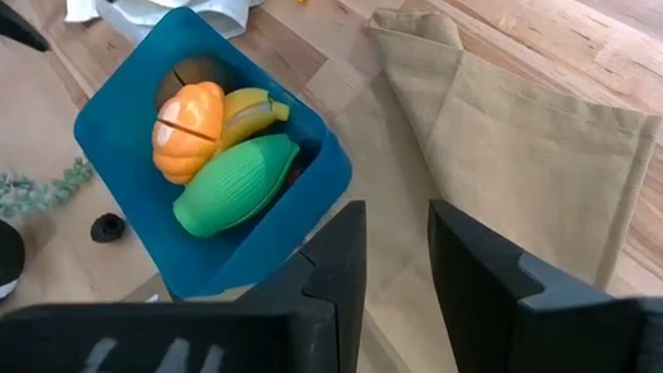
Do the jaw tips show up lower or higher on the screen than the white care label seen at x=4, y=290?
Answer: higher
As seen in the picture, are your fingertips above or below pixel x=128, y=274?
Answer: above
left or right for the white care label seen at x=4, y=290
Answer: left
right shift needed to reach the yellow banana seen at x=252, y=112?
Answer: nope
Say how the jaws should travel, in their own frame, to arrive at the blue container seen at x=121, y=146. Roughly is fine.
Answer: 20 centimetres left, 6 centimetres down, 20 centimetres forward
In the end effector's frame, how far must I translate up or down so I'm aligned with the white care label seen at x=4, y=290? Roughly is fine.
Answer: 17 centimetres down
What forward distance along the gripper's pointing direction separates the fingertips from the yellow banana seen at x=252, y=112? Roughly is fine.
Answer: 19 centimetres
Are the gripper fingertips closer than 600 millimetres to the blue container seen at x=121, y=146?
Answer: yep
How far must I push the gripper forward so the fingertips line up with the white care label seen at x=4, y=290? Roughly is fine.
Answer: 18 centimetres
